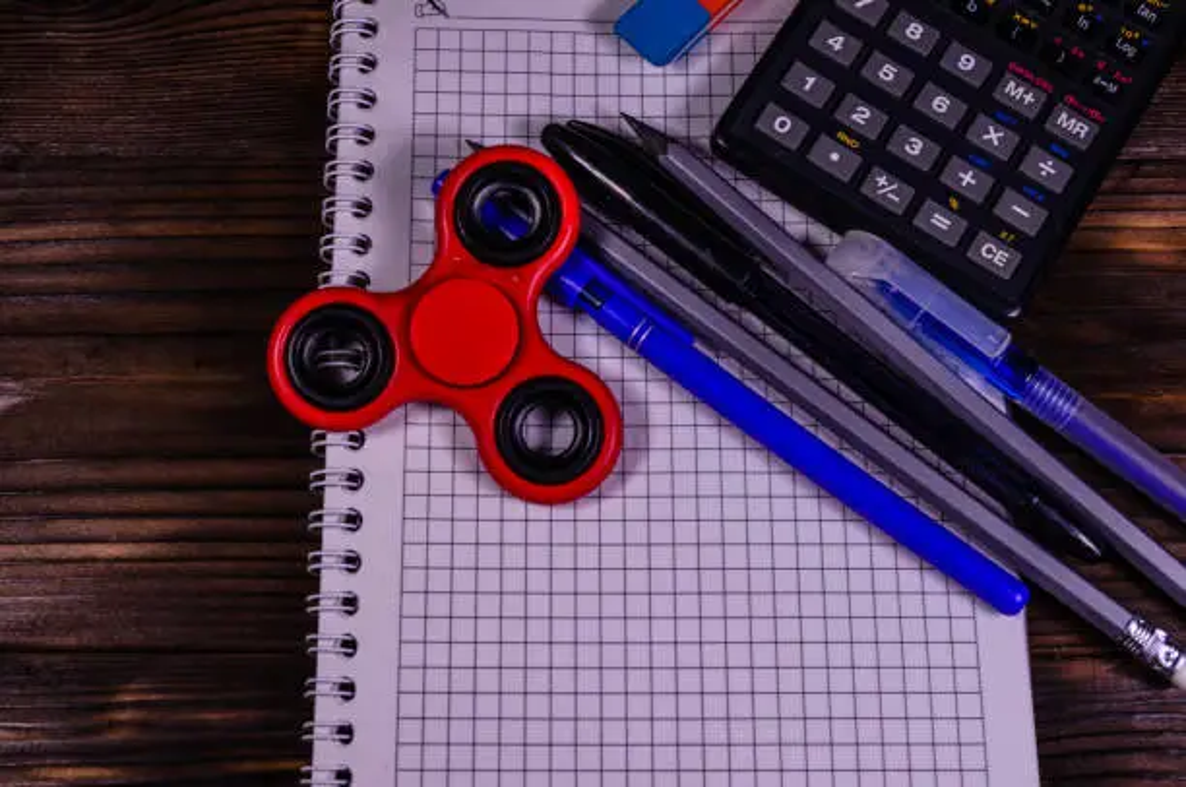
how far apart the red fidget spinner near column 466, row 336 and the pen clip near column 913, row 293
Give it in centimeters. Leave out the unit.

9.3

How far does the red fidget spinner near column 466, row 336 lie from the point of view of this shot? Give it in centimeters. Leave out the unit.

41.0

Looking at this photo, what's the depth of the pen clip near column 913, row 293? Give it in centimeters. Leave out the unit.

42.3

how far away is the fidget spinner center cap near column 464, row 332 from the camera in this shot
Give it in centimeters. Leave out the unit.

41.0

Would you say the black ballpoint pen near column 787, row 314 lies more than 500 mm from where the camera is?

No

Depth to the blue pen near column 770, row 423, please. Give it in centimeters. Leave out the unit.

41.7

